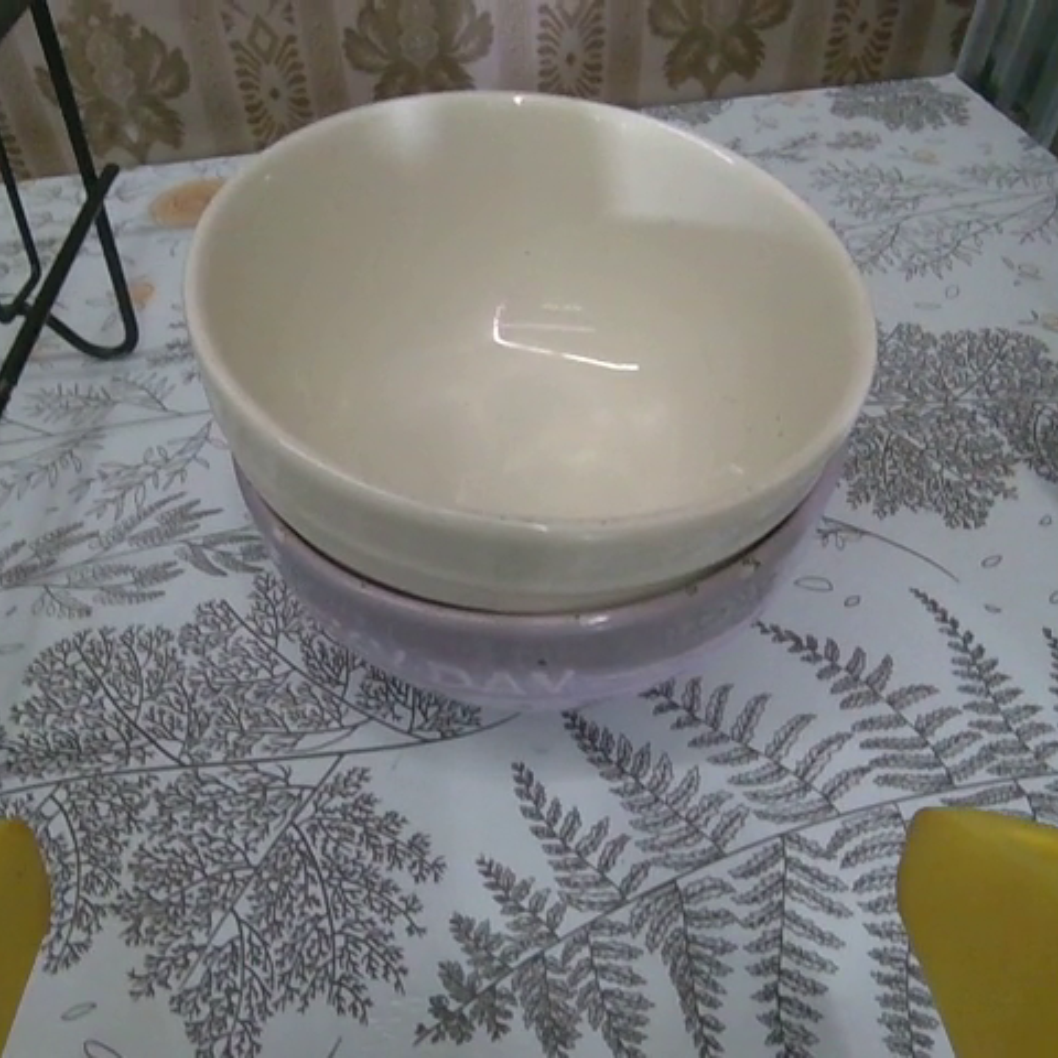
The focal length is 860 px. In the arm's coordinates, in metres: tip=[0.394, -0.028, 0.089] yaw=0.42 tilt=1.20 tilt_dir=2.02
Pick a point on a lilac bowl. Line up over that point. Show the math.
Lilac bowl: pixel (565, 640)
Where the gripper would land: (505, 1034)
Offset right in the picture: about 0.014 m
Offset up in the picture: about 0.039 m
Picture right, in the arm's axes = (cos(yaw), sin(yaw)) = (cos(0.42), sin(0.42)) = (0.913, 0.408)
Picture up, in the arm's axes = (-sin(yaw), cos(yaw)) = (-0.408, 0.913)
Move = offset right * picture right + offset up * picture up = 0.014 * (0.913, 0.408) + 0.039 * (-0.408, 0.913) = (-0.003, 0.041) m
Target = tip + move = (0.394, -0.028) + (-0.003, 0.041) = (0.391, 0.013) m
Length of the move = sqrt((-0.003)^2 + 0.041^2) = 0.041 m
Lined up before moving (within 0.02 m)? 0.041 >= 0.02, so no
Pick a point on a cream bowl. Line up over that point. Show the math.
Cream bowl: pixel (525, 331)
Where the gripper would land: (505, 1034)
Offset right in the picture: about 0.013 m
Offset up in the picture: about 0.125 m
Picture right, in the arm's axes = (cos(yaw), sin(yaw)) = (cos(0.42), sin(0.42)) = (0.913, 0.408)
Picture up, in the arm's axes = (-sin(yaw), cos(yaw)) = (-0.408, 0.913)
Move = offset right * picture right + offset up * picture up = 0.013 * (0.913, 0.408) + 0.125 * (-0.408, 0.913) = (-0.039, 0.119) m
Target = tip + move = (0.394, -0.028) + (-0.039, 0.119) = (0.355, 0.091) m
Length of the move = sqrt((-0.039)^2 + 0.119^2) = 0.125 m
Lined up before moving (within 0.02 m)? 0.125 >= 0.02, so no
